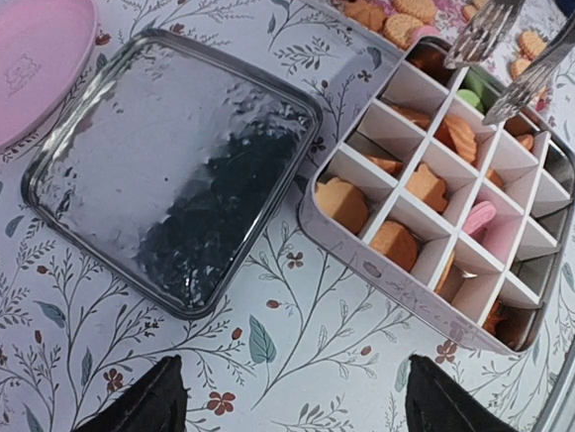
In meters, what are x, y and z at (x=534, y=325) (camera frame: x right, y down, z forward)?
(0.163, 0.074, 0.174)

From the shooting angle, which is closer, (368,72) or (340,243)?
(340,243)

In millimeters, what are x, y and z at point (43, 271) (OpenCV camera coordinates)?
(-182, 43, 204)

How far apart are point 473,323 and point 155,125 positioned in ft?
0.833

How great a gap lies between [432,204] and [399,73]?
9.9 cm

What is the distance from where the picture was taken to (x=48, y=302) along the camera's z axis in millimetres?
200

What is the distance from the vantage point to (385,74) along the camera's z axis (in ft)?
0.889

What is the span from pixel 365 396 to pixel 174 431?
163 millimetres

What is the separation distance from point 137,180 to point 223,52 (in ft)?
0.417

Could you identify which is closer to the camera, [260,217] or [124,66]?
[260,217]

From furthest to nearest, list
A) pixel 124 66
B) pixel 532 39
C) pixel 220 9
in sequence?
1. pixel 532 39
2. pixel 220 9
3. pixel 124 66

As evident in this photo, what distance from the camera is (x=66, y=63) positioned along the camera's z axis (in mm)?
242

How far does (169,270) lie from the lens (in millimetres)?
213

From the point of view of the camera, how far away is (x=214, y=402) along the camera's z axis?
196mm

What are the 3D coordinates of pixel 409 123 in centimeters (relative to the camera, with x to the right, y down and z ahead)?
(7.8, -5.9, 20.2)

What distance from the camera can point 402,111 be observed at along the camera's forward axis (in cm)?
24.1

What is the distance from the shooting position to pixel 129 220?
0.218 m

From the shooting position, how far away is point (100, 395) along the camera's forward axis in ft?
0.617

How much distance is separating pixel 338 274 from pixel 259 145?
108mm

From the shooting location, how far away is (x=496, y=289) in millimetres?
179

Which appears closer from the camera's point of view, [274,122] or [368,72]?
[274,122]

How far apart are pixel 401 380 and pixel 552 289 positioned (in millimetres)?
124

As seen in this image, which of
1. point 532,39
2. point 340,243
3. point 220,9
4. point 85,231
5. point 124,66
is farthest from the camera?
point 532,39
